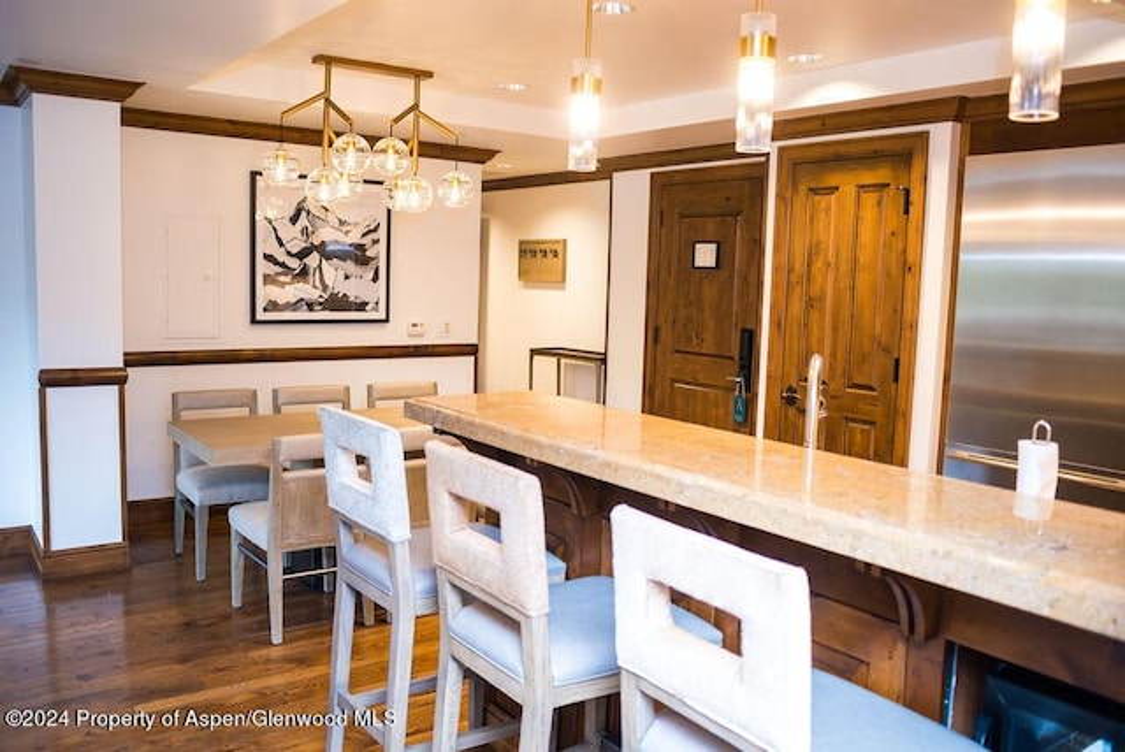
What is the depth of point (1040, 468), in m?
1.847
